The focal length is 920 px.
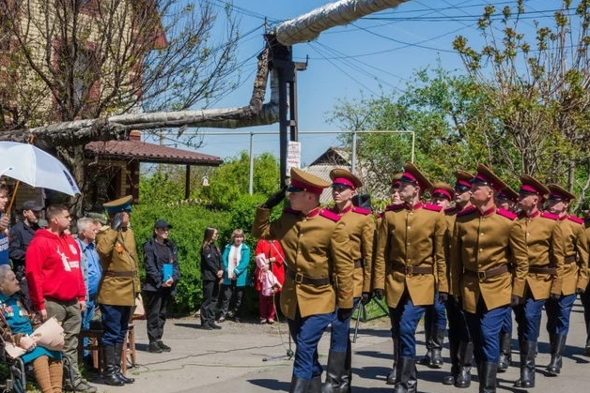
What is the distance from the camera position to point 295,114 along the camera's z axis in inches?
471

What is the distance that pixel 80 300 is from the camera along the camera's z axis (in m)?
8.91

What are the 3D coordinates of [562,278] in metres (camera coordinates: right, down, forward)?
(3.12, 0.96, 10.91)

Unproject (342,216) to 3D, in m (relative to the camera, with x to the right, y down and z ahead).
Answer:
(0.40, 0.17, 7.91)

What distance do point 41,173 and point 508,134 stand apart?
1410 cm

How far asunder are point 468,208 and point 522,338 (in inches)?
74.5

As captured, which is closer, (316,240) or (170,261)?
(316,240)

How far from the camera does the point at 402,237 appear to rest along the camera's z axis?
366 inches

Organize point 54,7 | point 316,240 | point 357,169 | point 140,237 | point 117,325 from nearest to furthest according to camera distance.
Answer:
1. point 316,240
2. point 117,325
3. point 140,237
4. point 54,7
5. point 357,169

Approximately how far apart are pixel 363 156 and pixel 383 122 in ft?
18.1

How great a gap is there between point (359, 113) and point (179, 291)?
36.5 metres

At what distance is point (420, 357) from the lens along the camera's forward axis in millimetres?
11646

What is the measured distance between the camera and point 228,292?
15445mm

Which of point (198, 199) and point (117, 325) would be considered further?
point (198, 199)

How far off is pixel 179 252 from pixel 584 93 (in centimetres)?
987

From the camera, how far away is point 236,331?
1465 cm

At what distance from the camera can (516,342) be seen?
13664 mm

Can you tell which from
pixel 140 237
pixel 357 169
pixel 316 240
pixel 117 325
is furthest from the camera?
pixel 357 169

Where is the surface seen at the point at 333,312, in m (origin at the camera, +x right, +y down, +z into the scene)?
(0.33, 0.99, 7.83)

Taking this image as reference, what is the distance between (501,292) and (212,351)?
4.93 meters

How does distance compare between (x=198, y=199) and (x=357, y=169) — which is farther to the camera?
(x=357, y=169)

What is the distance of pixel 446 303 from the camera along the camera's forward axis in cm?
981

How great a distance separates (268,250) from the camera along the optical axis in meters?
15.4
